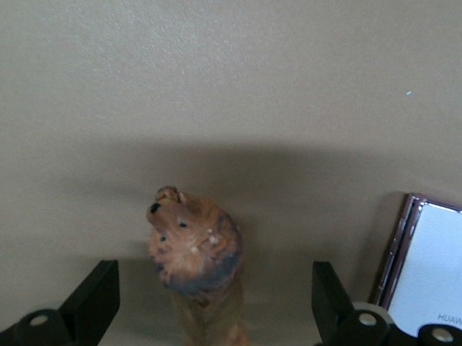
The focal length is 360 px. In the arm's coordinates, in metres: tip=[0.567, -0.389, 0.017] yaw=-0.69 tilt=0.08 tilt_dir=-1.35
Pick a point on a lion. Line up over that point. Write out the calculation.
Lion: pixel (198, 253)
Where the gripper would land: (216, 272)
Error right in the picture ≈ -0.005 m
Error up in the picture ≈ 0.028 m
Picture right, in the arm's axes = (cos(yaw), sin(yaw)) = (cos(-0.69), sin(-0.69)) = (0.771, -0.637)
Picture up, in the arm's axes = (-sin(yaw), cos(yaw)) = (0.637, 0.771)
Move = error right × picture right + error up × picture up = -0.005 × (0.771, -0.637) + 0.028 × (0.637, 0.771) = (0.014, 0.025) m
Target = tip + move = (0.567, -0.389) + (0.014, 0.025) = (0.581, -0.364) m
Length of the move = √(0.014² + 0.025²) = 0.029 m
Lined up already (within 0.02 m)? 0.029 ≥ 0.02, so no
